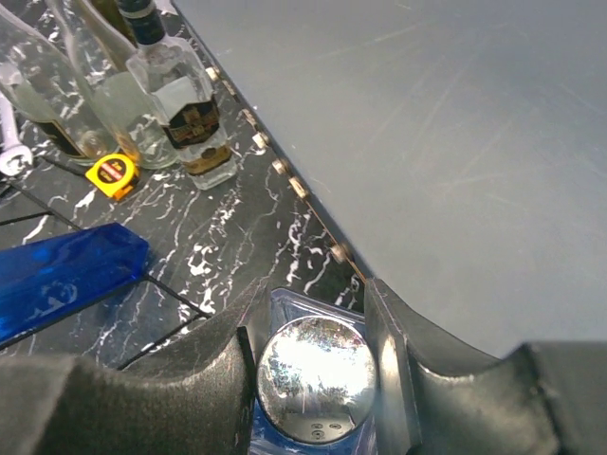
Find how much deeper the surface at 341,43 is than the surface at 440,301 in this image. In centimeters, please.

6.2 centimeters.

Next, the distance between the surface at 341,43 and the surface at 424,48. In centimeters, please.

5.2 centimeters.

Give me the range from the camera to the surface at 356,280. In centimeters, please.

51.4 centimeters.

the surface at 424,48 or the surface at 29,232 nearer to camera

The surface at 424,48.

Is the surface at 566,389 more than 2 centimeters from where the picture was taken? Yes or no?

Yes.

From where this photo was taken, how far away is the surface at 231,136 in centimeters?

60.9 centimeters.

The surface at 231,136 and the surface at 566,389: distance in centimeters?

60.9 centimeters.

